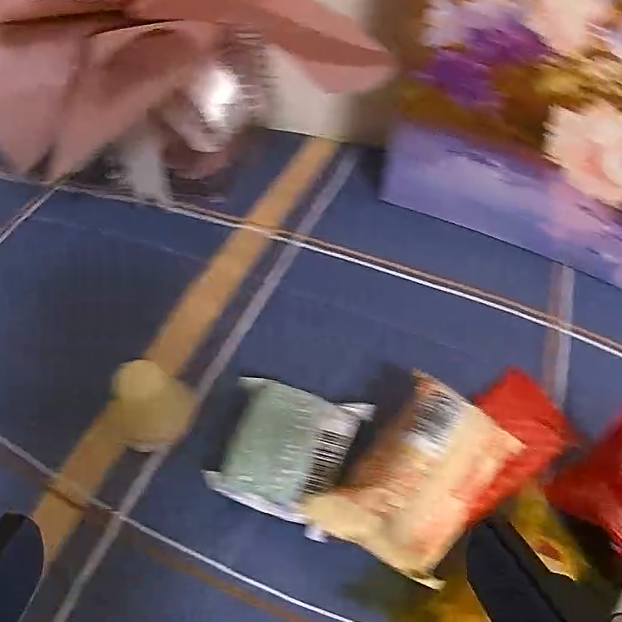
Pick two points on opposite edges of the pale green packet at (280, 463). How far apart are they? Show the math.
True size ~ 6.3 cm
Edge pixels: (263, 512), (307, 392)
Size in the image = sqrt((307 - 263)**2 + (512 - 392)**2) = 128 px
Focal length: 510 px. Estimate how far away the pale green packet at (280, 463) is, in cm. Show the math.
Depth = focal length * true size / size in the image = 510 * 6.3 / 128 = 25.1 cm
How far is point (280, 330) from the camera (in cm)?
31.5
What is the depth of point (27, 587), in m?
0.090
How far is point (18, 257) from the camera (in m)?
0.375
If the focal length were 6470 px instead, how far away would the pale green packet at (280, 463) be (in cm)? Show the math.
Depth = focal length * true size / size in the image = 6470 * 6.3 / 128 = 318.4 cm
